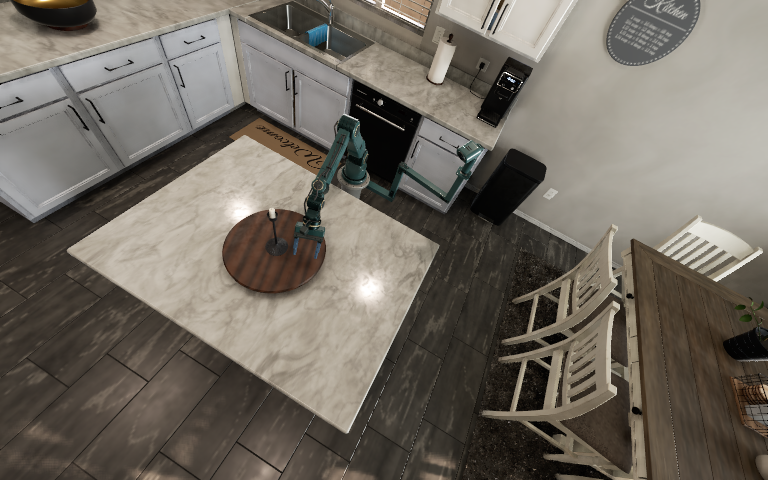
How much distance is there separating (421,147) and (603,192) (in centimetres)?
167.5

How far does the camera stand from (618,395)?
1569 millimetres

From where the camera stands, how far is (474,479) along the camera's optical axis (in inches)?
67.82

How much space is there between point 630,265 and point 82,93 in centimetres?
351.3

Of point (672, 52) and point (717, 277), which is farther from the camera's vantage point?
point (717, 277)

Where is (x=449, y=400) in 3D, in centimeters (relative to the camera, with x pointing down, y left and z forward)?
(107.4, -43.8, 194.1)

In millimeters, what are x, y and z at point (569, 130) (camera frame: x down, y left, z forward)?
(-886, -1500, 2346)

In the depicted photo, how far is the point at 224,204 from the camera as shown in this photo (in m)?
1.31

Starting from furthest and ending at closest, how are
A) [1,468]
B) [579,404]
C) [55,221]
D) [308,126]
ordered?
1. [308,126]
2. [55,221]
3. [1,468]
4. [579,404]

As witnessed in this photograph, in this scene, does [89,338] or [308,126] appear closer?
[89,338]

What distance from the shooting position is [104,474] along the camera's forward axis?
1.40 meters

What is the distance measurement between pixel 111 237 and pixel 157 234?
14.8 centimetres

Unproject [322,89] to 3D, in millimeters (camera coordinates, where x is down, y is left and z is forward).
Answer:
(-1244, 508, 2398)

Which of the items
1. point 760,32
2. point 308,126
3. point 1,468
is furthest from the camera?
point 308,126

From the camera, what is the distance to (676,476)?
1.12 meters

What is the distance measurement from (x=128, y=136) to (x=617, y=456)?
357.1cm

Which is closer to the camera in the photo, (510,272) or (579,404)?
(579,404)

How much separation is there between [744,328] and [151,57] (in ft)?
13.27

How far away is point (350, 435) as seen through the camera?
171.1cm

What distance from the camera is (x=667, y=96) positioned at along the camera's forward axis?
1944 mm

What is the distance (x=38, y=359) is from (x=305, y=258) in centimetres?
168.5

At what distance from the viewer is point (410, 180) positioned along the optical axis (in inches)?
104.53

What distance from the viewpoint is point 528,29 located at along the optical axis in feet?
5.87
